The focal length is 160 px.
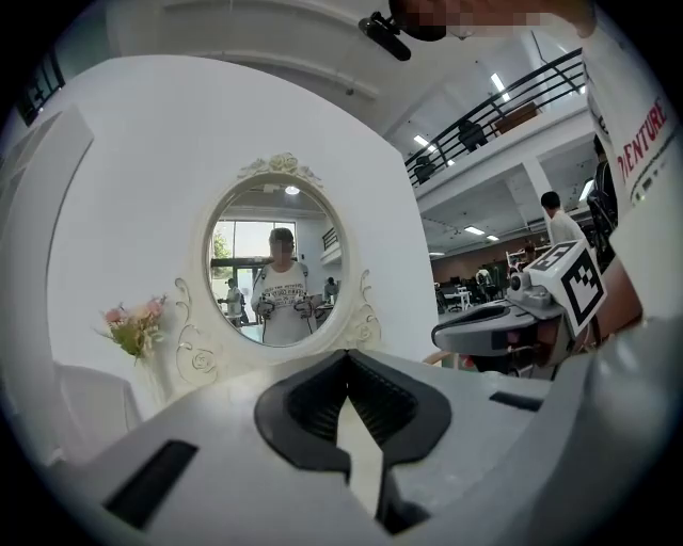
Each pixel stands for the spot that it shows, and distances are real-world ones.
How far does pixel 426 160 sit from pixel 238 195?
3934mm

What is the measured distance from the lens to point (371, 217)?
2.278 feet

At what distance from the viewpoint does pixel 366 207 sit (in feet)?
2.258

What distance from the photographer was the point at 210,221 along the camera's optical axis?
1.282 feet

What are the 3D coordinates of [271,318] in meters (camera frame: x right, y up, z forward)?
(-0.223, -0.147, 0.470)

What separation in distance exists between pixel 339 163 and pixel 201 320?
2.607 feet

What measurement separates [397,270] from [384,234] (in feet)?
0.584

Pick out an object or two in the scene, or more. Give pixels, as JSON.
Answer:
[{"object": "oval mirror", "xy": [276, 262]}]

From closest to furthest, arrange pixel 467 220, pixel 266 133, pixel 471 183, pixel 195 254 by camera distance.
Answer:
pixel 195 254 < pixel 266 133 < pixel 471 183 < pixel 467 220

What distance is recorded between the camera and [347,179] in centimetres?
66.1

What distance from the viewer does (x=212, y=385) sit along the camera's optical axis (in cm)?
32.4

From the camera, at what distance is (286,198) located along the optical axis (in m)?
0.553

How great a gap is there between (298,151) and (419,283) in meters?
0.847

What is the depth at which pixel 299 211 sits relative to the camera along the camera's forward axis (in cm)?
57.0

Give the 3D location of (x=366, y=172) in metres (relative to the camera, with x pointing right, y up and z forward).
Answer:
(0.122, 0.511, 0.745)

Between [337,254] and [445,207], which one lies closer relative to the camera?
[337,254]

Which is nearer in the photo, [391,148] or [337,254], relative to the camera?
[337,254]

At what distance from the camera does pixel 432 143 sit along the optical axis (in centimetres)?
243.7
